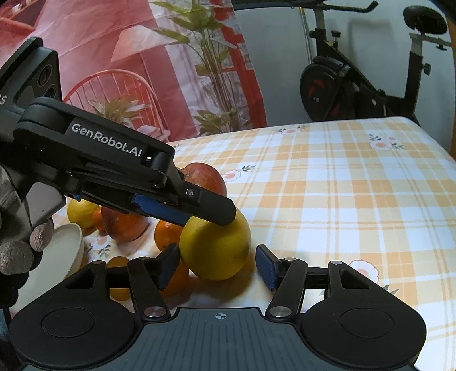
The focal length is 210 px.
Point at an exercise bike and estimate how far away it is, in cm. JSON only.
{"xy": [335, 89], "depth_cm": 92.7}
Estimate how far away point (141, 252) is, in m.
0.23
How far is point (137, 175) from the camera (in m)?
0.09
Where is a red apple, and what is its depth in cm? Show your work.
Location: (201, 174)
Endpoints: (184, 167), (225, 184)
Span in pixels = √((225 - 184)² + (184 - 167)²) = 44 px
Real span ≈ 4.8 cm
Depth = focal length · real span / span in pixels = 210 · 4.8 / 44 = 22.9 cm
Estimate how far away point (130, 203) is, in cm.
16.6
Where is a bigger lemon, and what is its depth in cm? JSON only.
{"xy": [214, 251], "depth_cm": 12.8}
